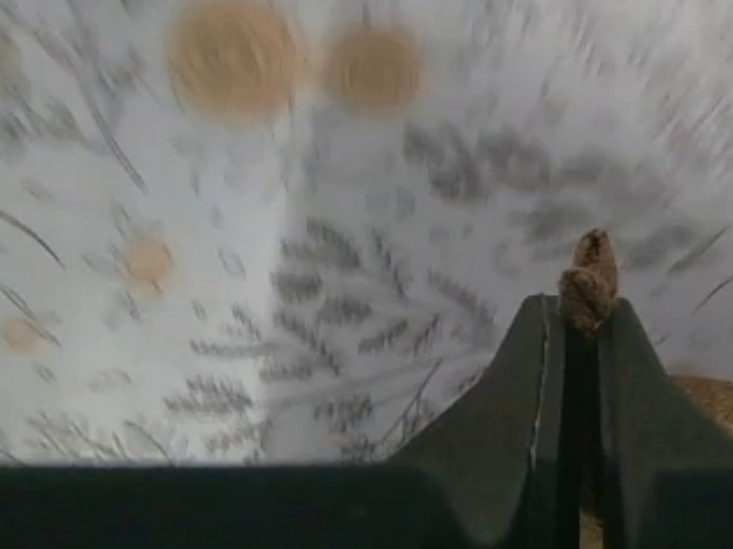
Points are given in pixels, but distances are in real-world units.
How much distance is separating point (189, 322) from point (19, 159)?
0.221ft

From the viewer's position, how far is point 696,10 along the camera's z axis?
0.980ft

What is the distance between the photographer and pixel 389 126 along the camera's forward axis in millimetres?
311

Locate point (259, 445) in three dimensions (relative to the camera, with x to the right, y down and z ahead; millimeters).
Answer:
(-31, 52, 332)

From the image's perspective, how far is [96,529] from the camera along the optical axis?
0.04 metres

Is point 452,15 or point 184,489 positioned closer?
point 184,489

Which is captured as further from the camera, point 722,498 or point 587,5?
point 587,5

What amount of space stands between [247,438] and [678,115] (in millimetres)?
169

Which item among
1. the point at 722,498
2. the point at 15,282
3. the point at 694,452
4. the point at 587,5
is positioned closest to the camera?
the point at 722,498

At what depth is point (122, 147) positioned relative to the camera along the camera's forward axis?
1.034 ft

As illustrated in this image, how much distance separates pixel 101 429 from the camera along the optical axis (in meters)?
0.33

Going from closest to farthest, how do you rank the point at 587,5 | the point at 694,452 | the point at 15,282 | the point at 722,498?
the point at 722,498
the point at 694,452
the point at 587,5
the point at 15,282

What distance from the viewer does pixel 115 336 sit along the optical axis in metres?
0.33

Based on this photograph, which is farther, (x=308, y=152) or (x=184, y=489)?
(x=308, y=152)

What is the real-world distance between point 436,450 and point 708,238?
24.9 cm

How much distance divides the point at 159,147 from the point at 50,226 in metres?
0.04

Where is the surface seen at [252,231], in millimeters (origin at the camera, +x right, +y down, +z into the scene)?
(-33, -14, 319)

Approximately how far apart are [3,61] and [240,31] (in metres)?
0.07

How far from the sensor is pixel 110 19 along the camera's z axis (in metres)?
0.31

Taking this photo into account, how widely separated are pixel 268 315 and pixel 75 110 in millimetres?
82

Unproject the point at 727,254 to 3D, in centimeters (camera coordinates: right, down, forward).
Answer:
(11.8, -0.6, 31.4)

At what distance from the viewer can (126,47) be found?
309mm

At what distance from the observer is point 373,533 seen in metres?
0.04
